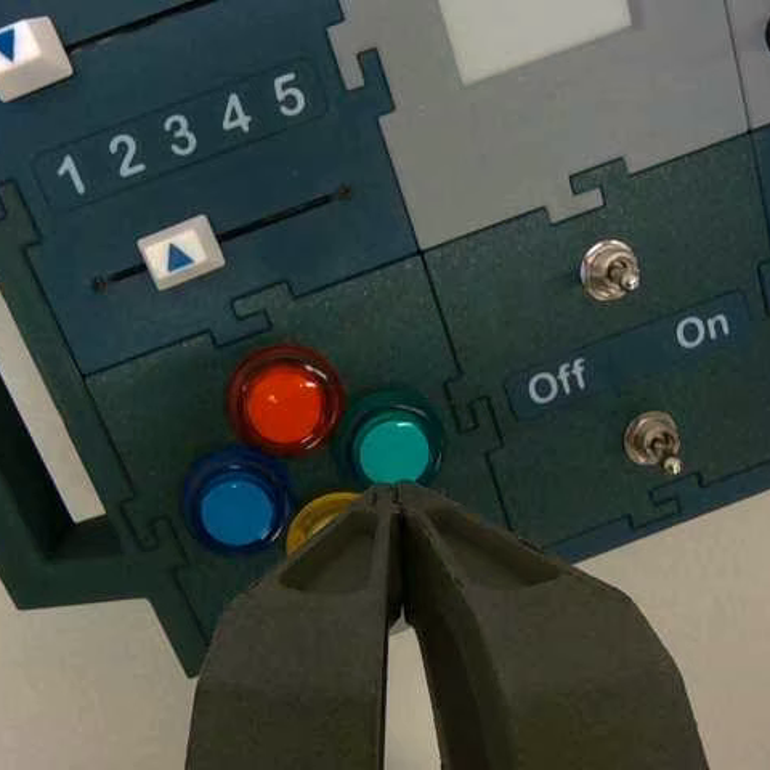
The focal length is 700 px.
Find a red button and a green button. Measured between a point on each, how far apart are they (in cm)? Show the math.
Red button: pixel (283, 384), depth ≈ 18.8 cm
Green button: pixel (392, 441), depth ≈ 19.5 cm
Difference in the image plane ≈ 3.4 cm
Depth difference = 19.5 - 18.8 = 0.7 cm
Total distance = sqrt(difference in the image plane^2 + depth difference^2) = sqrt(3.4^2 + 0.7^2) = 3.5 cm
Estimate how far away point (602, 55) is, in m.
0.18
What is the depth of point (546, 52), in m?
0.18
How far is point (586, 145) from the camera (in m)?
0.19
